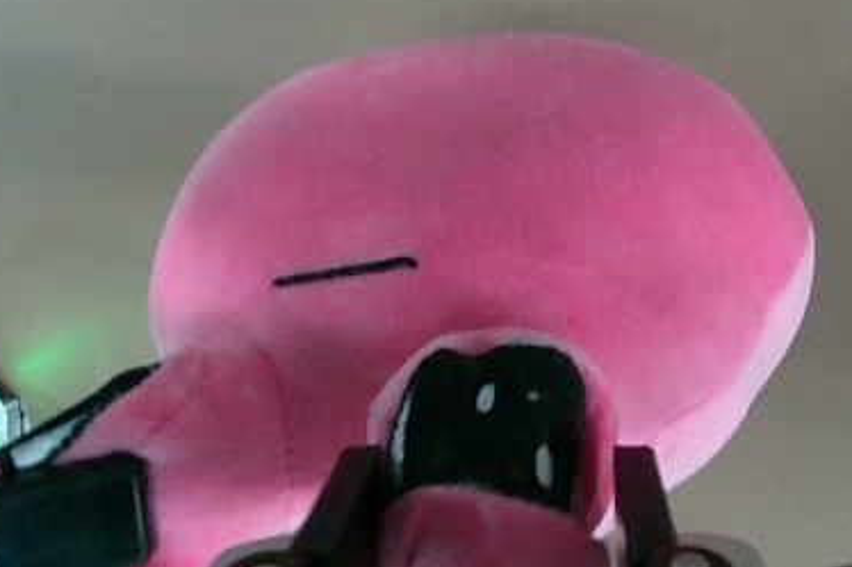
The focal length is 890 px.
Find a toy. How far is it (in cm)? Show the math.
Pixel: (495, 258)
Edge pixels: (167, 227), (704, 460)
Size in pixels = √((704 − 167)² + (460 − 227)²) = 585 px
True size ≈ 14.6 cm
Depth = focal length × true size ÷ size in pixels = 890 × 14.6 ÷ 585 = 22.2 cm
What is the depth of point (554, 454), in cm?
14.9
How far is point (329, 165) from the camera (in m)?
0.212
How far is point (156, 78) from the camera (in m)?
0.660
